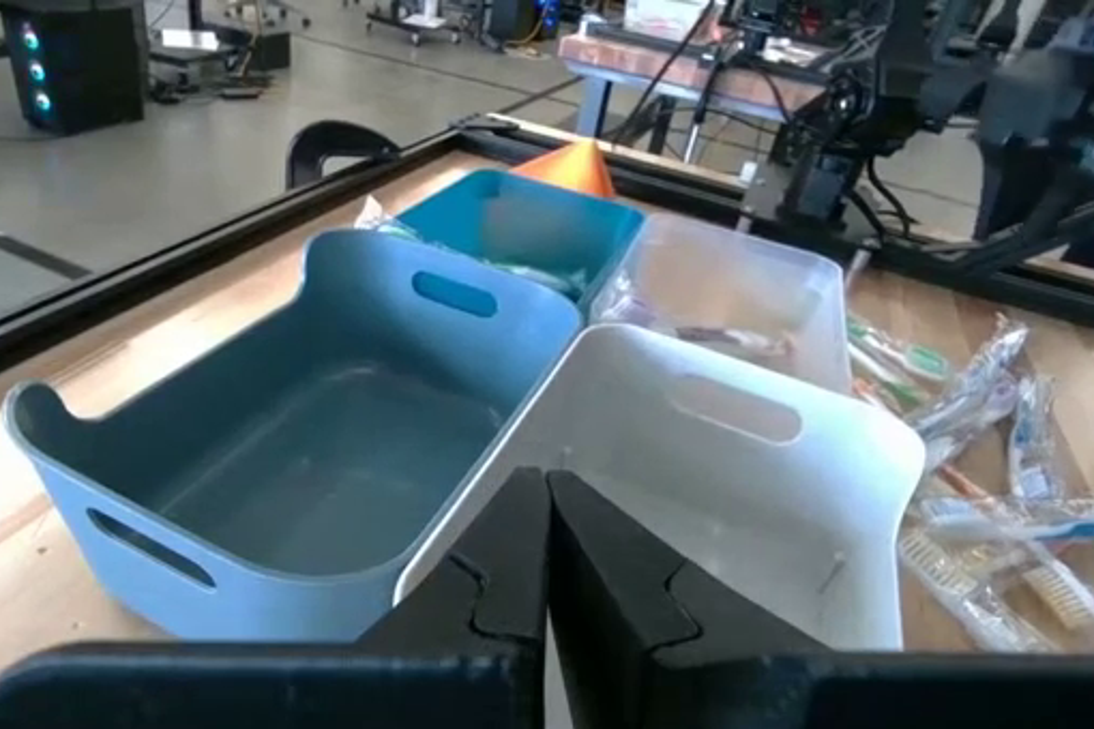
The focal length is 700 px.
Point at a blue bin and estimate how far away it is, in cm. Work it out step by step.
Pixel: (252, 492)
Endpoints: (89, 560), (578, 315)
Size in the image = √((578 - 89)² + (560 - 315)²) = 547 px
Physical size ≈ 21.8 cm
Distance from the camera = focal length × physical size / size in the image = 700 × 21.8 / 547 = 27.9 cm
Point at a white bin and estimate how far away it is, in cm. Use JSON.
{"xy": [715, 277], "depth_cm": 49.0}
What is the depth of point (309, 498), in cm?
30.5
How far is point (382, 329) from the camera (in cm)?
37.2
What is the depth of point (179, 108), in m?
3.54
